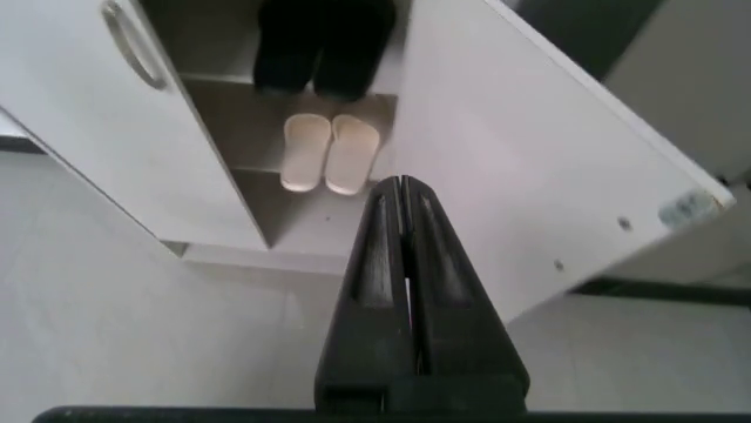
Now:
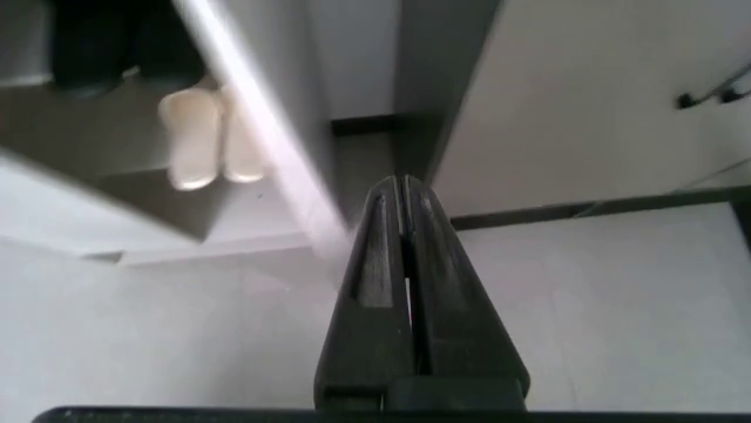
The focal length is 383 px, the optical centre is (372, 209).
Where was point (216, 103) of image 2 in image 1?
[331, 128]
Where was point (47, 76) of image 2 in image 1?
[246, 79]
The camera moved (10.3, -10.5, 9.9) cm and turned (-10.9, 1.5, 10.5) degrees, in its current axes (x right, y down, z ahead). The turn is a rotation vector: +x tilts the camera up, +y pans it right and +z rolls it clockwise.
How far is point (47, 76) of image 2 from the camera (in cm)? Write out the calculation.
In image 1: (246, 79)
Lens distortion: small
With the camera's turn undone = (246, 79) rotated by (10.9, -1.5, -10.5) degrees = (193, 19)
Shift in x = 193 - 47 = 146 px
Pixels from centre = 193 - 372 = -179 px
Depth = (focal length * move right - pixels from centre * move ahead) / shift = (383 * 10.3 - (-179) * 9.9) / 146 = (3944.9 - (-1772.1)) / 146 = 5717 / 146 = 39.2 cm
